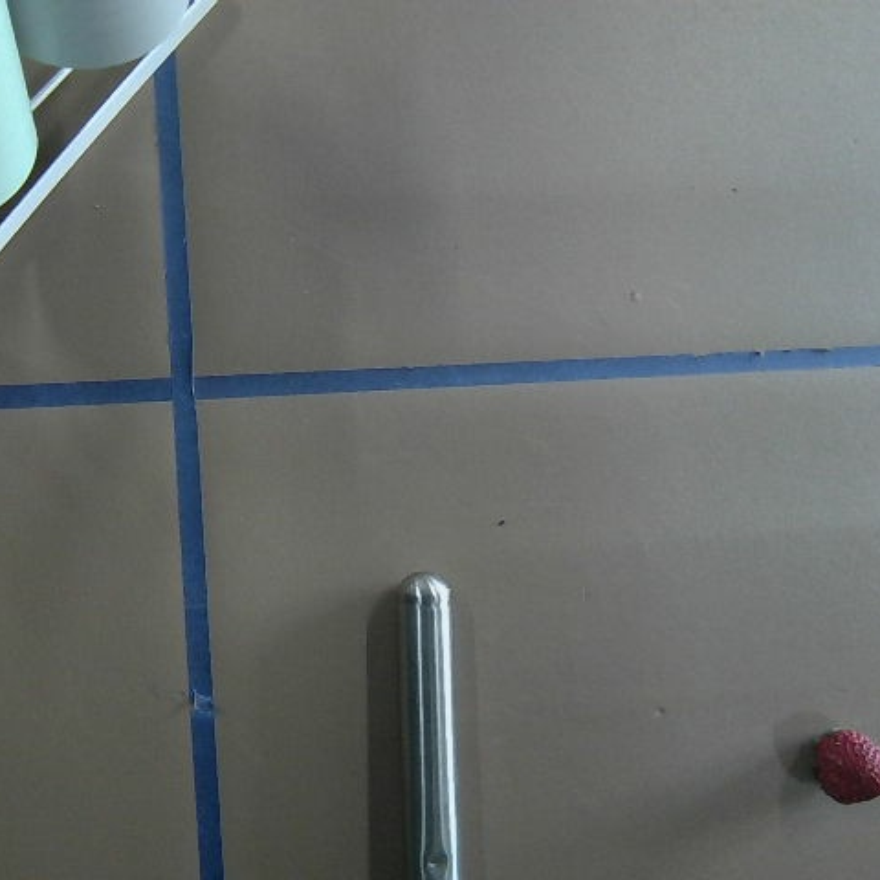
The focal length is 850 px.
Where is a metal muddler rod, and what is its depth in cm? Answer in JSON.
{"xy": [428, 633], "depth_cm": 36.1}
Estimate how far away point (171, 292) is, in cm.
36.3
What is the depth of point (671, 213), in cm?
39.5
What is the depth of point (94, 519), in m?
0.357
